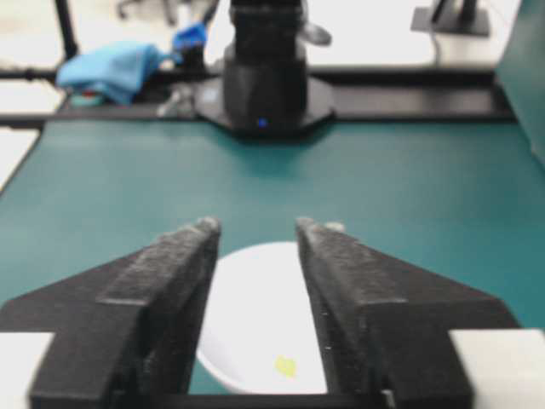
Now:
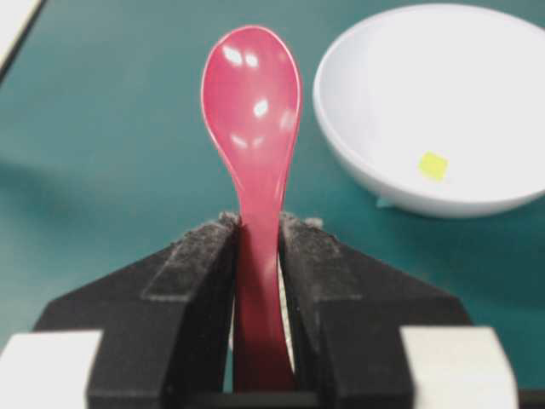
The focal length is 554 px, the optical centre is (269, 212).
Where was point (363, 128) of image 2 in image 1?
[232, 335]
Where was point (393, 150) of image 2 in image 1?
[258, 351]
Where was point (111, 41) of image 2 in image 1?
[36, 261]
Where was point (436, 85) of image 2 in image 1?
[292, 296]
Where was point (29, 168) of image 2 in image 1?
out of view
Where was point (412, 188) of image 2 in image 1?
[255, 389]
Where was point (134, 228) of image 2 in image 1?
out of view
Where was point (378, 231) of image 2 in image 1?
out of view
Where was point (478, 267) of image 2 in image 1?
out of view
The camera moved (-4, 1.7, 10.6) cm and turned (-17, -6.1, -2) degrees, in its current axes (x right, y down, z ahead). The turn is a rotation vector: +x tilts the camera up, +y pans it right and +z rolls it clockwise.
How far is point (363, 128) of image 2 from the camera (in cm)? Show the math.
In image 1: (232, 335)
Lens distortion: small
Corrected for the turn = (232, 335) rotated by (17, 6.1, 2) degrees = (290, 168)
Shift in x = 290 - 363 = -73 px
Pixels from centre = 290 - 269 = 21 px
Depth = (focal length · move right - pixels from centre · move ahead) / shift = (554 · (-4) - 21 · 10.6) / (-73) = (-2216 - 222.6) / (-73) = -2438.6 / (-73) = 33.4 cm
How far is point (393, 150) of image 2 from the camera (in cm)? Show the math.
In image 1: (258, 351)
Lens distortion: small
Corrected for the turn = (258, 351) rotated by (17, 6.1, 2) degrees = (315, 184)
Shift in x = 315 - 393 = -78 px
Pixels from centre = 315 - 269 = 46 px
Depth = (focal length · move right - pixels from centre · move ahead) / shift = (554 · (-4) - 46 · 10.6) / (-78) = (-2216 - 487.6) / (-78) = -2703.6 / (-78) = 34.7 cm
